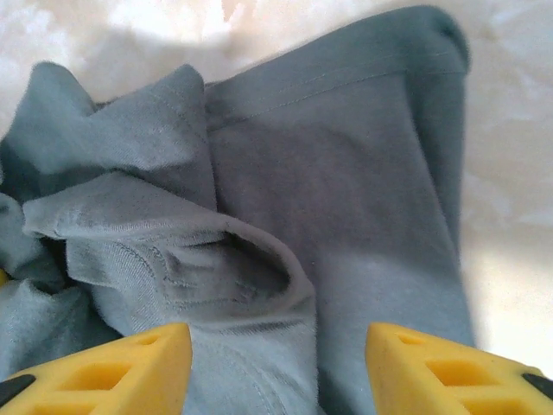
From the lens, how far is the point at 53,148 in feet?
0.532

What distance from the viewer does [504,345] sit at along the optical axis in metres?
0.135

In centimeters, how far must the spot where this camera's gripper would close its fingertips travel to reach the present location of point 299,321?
2.5

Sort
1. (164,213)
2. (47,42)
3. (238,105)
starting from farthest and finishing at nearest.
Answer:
1. (47,42)
2. (238,105)
3. (164,213)

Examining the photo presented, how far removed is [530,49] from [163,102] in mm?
146

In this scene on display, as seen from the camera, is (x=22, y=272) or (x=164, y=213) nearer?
(x=164, y=213)

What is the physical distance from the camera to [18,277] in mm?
154

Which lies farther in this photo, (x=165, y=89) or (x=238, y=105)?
(x=238, y=105)

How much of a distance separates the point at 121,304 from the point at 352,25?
0.159m

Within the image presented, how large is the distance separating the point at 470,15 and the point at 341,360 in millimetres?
155

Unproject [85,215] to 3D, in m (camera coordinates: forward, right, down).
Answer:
(0.125, -0.071, 0.002)

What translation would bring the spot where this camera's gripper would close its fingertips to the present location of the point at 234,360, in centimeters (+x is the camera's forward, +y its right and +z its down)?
(2.8, -1.6, 1.8)

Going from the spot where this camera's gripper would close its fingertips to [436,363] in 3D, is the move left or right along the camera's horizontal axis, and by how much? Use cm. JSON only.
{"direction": "right", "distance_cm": 3.3}

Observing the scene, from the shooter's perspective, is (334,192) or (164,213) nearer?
(164,213)

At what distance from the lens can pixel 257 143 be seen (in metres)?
0.162

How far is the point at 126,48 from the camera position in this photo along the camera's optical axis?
191 millimetres

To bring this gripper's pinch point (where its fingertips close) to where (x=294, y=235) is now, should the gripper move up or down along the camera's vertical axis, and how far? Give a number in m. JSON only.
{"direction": "up", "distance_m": 0.024}

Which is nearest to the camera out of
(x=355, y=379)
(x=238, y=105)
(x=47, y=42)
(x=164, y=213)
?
(x=164, y=213)

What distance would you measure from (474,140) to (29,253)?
0.661 ft

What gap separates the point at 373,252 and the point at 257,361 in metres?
0.064

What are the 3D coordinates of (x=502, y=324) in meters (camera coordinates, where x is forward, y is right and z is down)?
(0.135, 0.091, 0.046)

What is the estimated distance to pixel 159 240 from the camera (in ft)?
0.407

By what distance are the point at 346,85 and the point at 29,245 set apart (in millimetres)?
160

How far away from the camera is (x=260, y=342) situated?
0.115 meters

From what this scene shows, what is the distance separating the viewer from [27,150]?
17.1 centimetres

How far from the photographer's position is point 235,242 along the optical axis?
13.3 cm

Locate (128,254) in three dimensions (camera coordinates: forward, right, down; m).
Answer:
(0.131, -0.057, 0.017)
